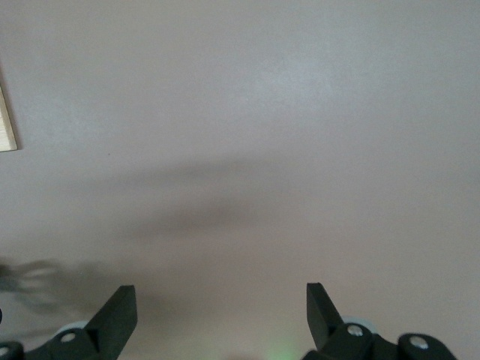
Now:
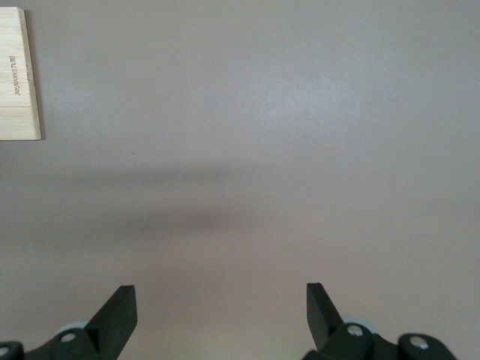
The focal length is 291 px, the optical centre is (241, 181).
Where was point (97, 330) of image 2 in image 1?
on the gripper
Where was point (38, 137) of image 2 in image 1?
[14, 147]
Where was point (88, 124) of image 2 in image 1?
[62, 130]
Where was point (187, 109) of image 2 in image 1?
[158, 104]
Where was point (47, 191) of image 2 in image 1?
[31, 200]
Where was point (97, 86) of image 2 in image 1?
[66, 91]
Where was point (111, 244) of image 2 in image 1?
[100, 246]
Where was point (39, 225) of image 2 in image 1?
[28, 234]
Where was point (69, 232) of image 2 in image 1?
[58, 238]
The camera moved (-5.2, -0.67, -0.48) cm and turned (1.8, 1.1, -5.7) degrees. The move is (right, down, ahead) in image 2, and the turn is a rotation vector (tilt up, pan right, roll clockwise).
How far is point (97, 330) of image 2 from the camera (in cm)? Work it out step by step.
In image 1: it moves with the camera, so can't triangulate
Depth by eye: about 11.3 cm
